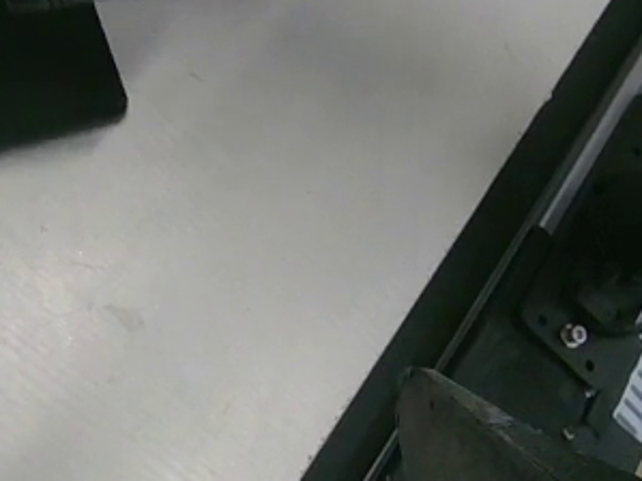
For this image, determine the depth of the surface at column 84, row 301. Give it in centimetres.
The camera is 37.8 centimetres from the surface at column 84, row 301.
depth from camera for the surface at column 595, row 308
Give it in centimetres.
I'd estimate 51.3 centimetres.
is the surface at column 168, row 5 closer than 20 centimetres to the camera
No.
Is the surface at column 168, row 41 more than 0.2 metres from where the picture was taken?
Yes.
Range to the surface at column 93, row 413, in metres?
Maybe 0.369 metres.
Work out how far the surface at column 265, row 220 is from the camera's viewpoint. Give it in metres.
The surface at column 265, row 220 sits about 0.434 metres away.
